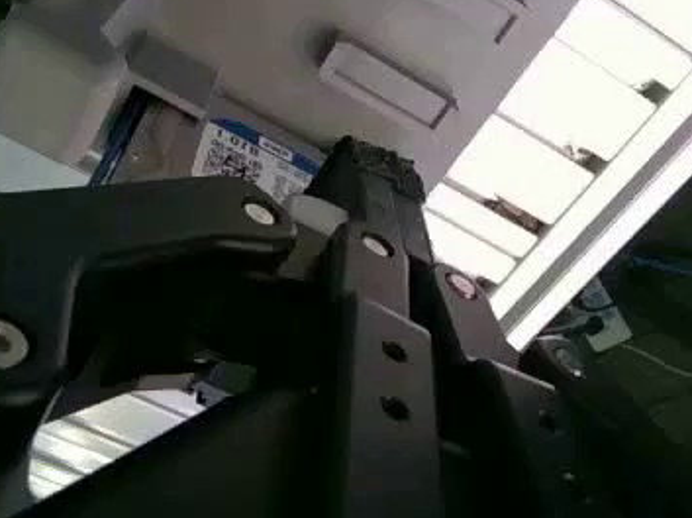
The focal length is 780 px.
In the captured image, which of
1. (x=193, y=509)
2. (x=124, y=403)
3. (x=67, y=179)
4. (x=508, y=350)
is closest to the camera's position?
(x=193, y=509)

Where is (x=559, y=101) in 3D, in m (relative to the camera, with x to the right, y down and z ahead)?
(0.091, -0.068, 0.335)

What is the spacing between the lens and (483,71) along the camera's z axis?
12.52 inches

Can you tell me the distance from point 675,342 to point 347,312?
1476mm

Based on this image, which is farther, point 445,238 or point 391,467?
point 445,238

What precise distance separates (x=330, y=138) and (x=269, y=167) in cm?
4.8

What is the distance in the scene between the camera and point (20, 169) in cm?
34.9

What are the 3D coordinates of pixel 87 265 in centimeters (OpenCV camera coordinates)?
(-2.8, 0.1, 8.5)

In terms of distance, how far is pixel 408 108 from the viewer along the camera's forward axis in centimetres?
31.9

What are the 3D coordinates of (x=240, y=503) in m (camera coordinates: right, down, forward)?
(-0.010, 0.023, 0.073)

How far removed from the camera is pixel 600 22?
1.039 feet

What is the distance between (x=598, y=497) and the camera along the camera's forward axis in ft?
0.282

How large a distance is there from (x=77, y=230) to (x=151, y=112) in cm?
19.8

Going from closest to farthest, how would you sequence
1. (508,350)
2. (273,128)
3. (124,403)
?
1. (508,350)
2. (273,128)
3. (124,403)

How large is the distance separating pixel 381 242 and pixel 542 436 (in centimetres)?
4.5

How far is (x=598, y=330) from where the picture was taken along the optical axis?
141.0 centimetres

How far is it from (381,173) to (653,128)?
22.7cm

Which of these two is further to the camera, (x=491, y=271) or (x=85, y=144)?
(x=491, y=271)

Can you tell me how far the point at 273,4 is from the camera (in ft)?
0.985

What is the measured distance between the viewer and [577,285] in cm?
38.9

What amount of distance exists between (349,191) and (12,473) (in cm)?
9.0

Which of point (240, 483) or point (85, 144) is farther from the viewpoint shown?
point (85, 144)

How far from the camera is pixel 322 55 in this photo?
31.2 cm
